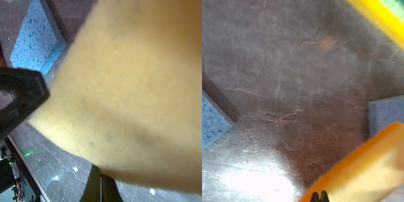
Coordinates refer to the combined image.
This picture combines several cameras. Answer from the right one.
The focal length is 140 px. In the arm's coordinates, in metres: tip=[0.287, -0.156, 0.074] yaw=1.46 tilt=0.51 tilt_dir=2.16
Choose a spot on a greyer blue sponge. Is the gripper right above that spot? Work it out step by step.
Greyer blue sponge: pixel (392, 111)
Spot straight below the gripper: (295, 161)
Error right in the image ≈ 0.122 m
Error up in the image ≈ 0.049 m
Image right, in the arm's axes = (cos(yaw), sin(yaw)) = (cos(1.46), sin(1.46)) = (0.111, 0.994)
Image up, in the arm's axes = (-sin(yaw), cos(yaw)) = (-0.994, 0.111)
Move = error right × image right + error up × image up = 0.122 × (0.111, 0.994) + 0.049 × (-0.994, 0.111) = (-0.035, 0.127) m
Target = tip + move = (0.287, -0.156) + (-0.035, 0.127) = (0.252, -0.029) m
Length of the move = √((-0.035)² + 0.127²) = 0.132 m
Lined up (within 0.02 m)? 0.132 ≥ 0.02, so no
